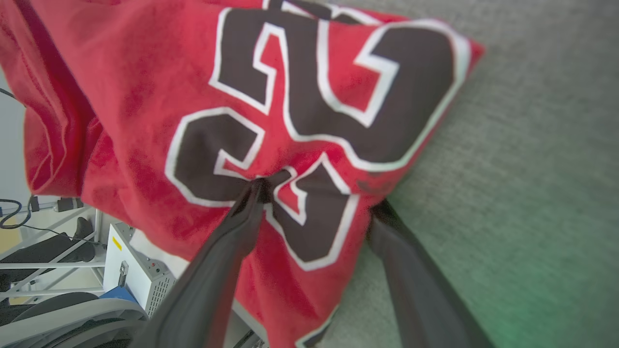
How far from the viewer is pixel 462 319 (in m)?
0.054

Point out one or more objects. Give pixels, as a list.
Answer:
- table [532, 145]
- white box [136, 270]
